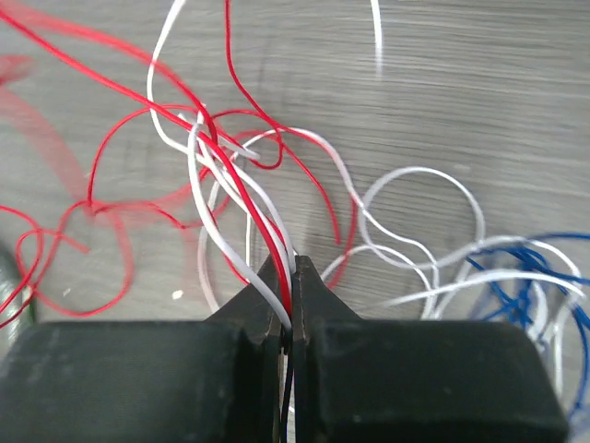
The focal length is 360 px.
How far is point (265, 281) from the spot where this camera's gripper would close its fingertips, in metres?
0.04

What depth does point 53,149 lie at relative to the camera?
233 mm

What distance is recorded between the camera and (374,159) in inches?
7.44

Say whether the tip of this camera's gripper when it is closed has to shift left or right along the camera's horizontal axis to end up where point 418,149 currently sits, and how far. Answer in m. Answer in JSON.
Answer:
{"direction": "right", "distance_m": 0.065}

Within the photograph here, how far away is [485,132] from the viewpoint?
0.581 ft

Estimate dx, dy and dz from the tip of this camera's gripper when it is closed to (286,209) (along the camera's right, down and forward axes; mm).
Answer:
(-3, -25, 50)

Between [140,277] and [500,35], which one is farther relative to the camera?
[140,277]

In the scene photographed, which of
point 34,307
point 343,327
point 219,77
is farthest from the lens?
point 34,307

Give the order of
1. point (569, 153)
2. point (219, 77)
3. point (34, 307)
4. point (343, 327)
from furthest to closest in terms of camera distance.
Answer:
point (34, 307) > point (219, 77) > point (569, 153) > point (343, 327)

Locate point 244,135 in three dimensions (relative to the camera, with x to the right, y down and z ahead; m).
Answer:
(-0.029, -0.049, 0.204)

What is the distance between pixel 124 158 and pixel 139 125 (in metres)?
0.02

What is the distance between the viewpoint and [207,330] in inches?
1.33

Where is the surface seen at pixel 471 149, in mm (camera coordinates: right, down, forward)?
(87, -35, 179)

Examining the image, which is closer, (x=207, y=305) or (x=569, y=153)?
(x=569, y=153)

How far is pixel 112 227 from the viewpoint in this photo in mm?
224

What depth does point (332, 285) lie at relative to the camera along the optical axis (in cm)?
19.5

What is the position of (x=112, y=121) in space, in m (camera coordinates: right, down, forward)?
(-0.114, -0.062, 0.223)

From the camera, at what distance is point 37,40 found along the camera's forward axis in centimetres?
23.5

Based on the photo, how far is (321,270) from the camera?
19.6 cm

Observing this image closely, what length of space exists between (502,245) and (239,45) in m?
0.18

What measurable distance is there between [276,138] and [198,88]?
57mm

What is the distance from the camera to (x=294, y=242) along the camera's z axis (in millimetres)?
199

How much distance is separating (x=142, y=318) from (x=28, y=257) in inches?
3.70

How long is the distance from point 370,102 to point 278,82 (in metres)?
0.05

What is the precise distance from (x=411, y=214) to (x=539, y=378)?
159 mm

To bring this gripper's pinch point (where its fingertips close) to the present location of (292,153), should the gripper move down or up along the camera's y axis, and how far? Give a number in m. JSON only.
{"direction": "up", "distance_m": 0.055}
